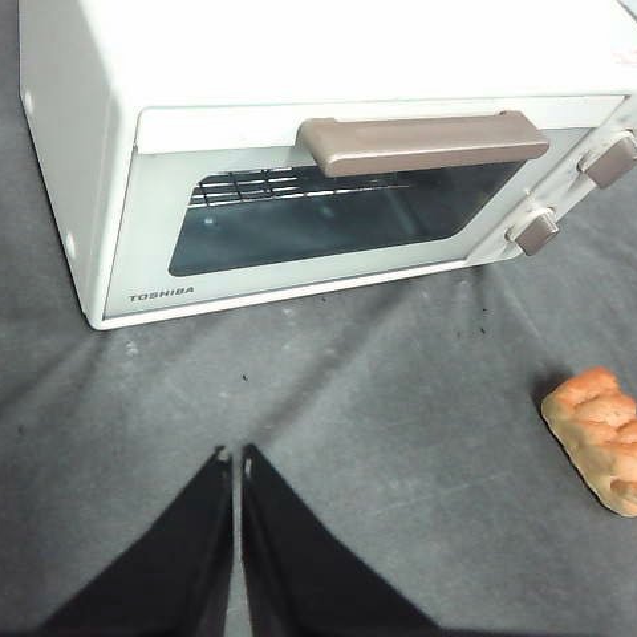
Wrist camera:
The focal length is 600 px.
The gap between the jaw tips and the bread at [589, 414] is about 38.6 centimetres.
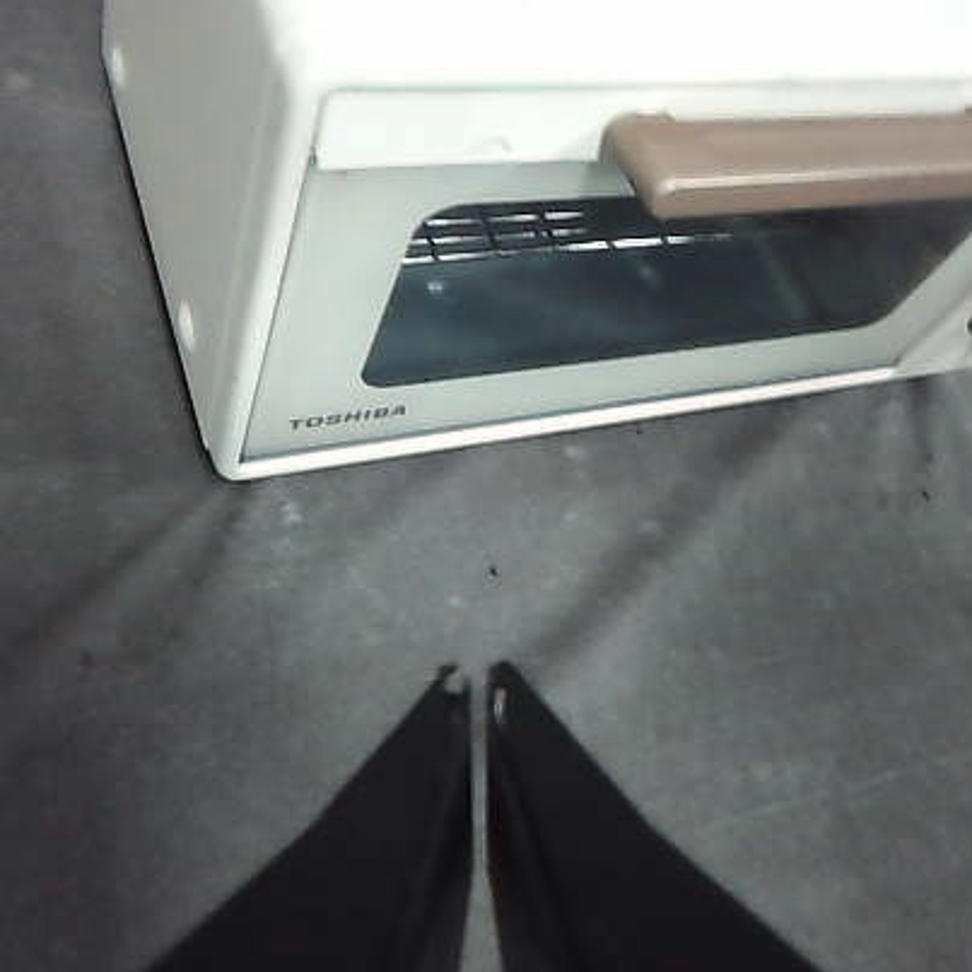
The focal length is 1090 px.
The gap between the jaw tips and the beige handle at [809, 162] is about 19.3 centimetres.
